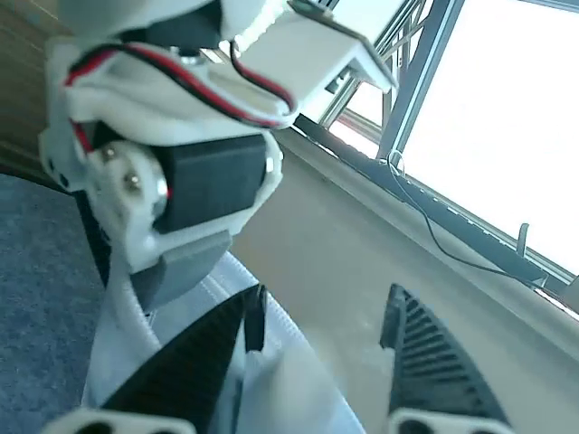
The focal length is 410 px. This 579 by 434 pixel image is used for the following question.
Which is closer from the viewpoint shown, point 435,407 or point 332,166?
point 435,407

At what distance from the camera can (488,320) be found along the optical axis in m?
0.434

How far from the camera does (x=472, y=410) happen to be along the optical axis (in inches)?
3.12

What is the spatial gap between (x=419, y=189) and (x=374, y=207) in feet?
0.215

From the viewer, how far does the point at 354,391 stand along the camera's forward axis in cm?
48.8

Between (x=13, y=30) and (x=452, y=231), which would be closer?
(x=452, y=231)

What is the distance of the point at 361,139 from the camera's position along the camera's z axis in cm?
82.7

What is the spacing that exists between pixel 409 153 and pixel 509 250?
0.389 metres

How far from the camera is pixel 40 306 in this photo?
1.150ft

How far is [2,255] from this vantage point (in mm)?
372

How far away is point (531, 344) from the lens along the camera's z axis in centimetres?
40.6

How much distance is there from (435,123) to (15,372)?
71.5 centimetres

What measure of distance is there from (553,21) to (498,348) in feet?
1.861

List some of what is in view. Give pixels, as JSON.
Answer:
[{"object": "white pouch", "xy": [281, 384]}, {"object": "cable", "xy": [433, 236]}]

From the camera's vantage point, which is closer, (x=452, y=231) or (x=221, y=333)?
(x=221, y=333)

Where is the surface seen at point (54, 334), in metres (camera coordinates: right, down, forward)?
(-0.198, 0.096, 0.332)

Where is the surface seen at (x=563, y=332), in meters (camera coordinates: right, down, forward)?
(0.249, 0.109, 0.386)

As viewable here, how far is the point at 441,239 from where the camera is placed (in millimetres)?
473
